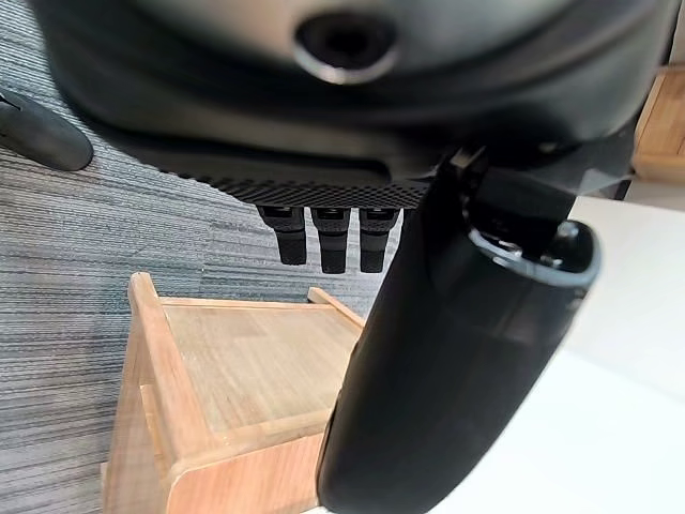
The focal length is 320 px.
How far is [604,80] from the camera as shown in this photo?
4.6 centimetres

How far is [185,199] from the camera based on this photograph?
55.5 centimetres

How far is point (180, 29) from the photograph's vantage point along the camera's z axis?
0.04 meters

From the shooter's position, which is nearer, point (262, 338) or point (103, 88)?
point (103, 88)

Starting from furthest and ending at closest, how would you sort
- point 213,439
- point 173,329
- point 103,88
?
point 173,329 → point 213,439 → point 103,88

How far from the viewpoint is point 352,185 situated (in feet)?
0.24

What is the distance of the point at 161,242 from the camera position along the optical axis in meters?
0.56

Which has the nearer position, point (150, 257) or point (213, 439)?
point (213, 439)

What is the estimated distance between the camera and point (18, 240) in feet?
1.51

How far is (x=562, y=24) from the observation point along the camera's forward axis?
0.04m

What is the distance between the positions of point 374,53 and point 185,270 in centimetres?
63.5

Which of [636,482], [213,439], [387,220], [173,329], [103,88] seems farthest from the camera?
[636,482]

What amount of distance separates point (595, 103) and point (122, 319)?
2.258ft

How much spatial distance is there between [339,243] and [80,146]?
47.6 cm

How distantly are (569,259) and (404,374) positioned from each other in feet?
0.12

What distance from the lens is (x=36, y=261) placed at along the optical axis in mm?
479

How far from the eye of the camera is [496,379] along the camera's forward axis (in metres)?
0.06

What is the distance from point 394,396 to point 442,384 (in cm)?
1.0

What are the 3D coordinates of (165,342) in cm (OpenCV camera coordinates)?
(-22.9, 8.5, 39.3)

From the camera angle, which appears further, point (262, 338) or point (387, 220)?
point (262, 338)

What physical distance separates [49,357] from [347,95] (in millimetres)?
708

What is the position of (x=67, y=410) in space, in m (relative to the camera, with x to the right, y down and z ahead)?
(-0.502, 0.243, 0.567)

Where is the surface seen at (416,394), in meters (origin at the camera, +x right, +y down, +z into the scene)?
(0.012, 0.024, 0.064)
